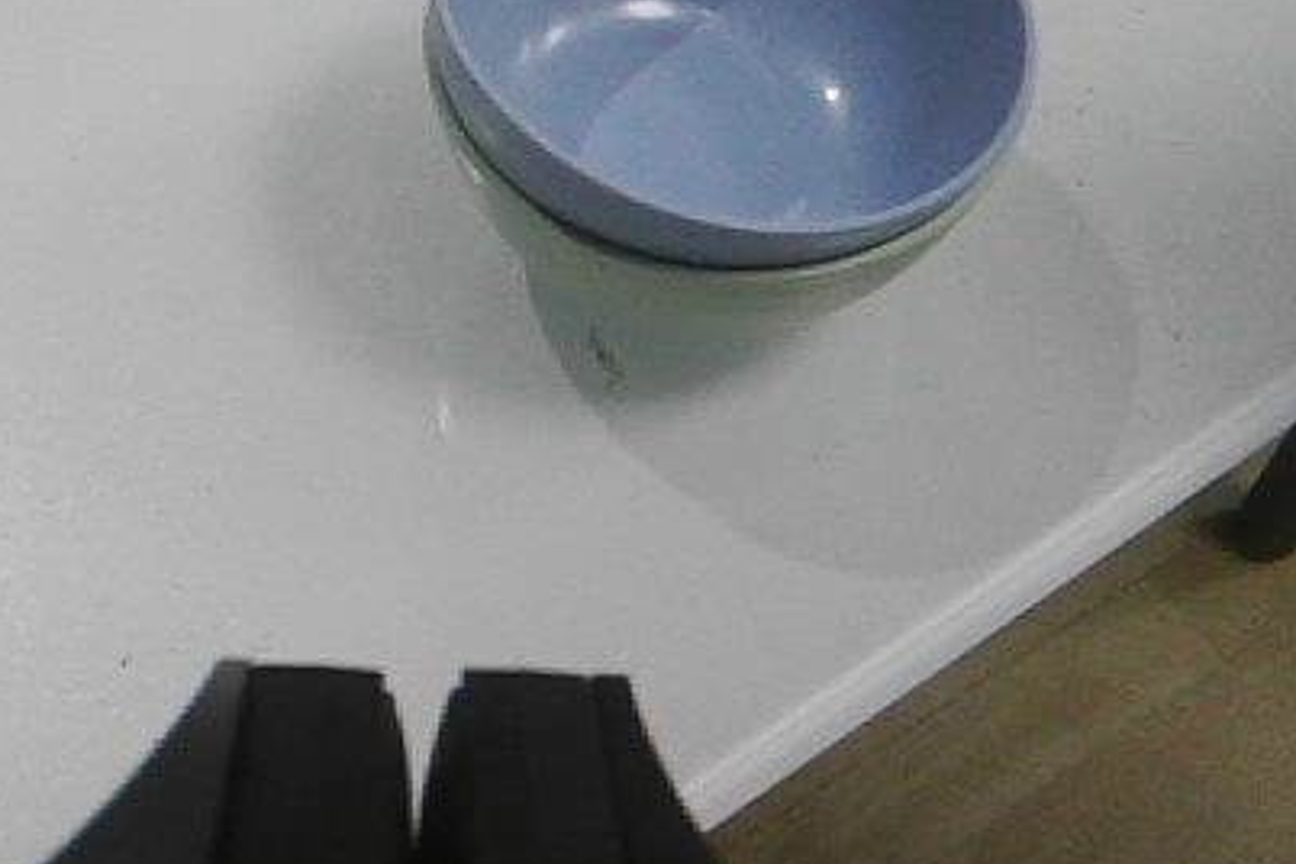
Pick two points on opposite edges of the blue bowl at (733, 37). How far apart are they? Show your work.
Actual span ~ 13.1 cm
Edges: (430, 19), (1026, 19)
Span in pixels = 1026 - 430 = 596 px
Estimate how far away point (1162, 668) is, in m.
1.143
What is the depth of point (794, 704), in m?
0.336
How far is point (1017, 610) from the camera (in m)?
0.347
